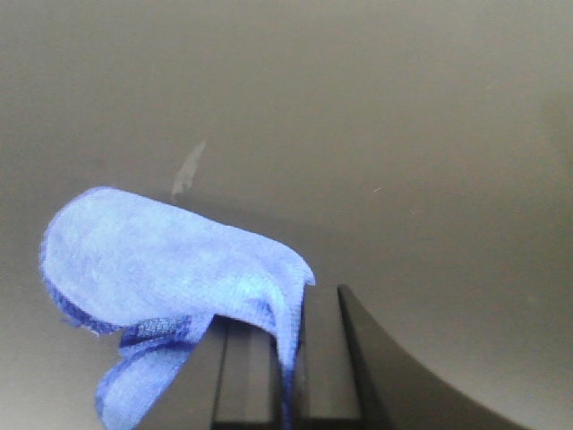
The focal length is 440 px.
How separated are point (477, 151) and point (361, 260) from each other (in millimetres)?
106

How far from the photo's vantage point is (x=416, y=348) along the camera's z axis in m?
0.218

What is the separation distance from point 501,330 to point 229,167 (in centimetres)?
16.4

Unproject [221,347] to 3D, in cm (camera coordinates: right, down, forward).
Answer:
(-1.3, 2.9, 9.0)

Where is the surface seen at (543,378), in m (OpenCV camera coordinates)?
(0.126, 0.088, 0.222)

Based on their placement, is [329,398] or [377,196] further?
[377,196]

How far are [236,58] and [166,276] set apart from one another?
177 millimetres

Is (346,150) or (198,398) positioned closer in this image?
(198,398)

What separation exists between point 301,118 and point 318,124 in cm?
1.0

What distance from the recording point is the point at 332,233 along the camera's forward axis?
0.235 m

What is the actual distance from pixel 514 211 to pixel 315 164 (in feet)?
0.388

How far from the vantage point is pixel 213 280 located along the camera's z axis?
0.111 metres

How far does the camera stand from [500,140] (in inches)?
10.97

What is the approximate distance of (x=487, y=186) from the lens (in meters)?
0.263

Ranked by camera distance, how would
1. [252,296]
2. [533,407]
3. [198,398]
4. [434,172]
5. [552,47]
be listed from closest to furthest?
[198,398] → [252,296] → [533,407] → [434,172] → [552,47]

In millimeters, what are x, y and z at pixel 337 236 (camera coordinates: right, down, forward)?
(26, 19, 235)

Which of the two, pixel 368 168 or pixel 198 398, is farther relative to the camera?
pixel 368 168

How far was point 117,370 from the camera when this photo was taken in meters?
0.173

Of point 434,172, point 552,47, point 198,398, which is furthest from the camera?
point 552,47

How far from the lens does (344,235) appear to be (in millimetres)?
236

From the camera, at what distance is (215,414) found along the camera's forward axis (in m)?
0.071

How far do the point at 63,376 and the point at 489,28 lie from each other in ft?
1.095

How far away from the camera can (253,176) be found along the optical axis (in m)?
0.241
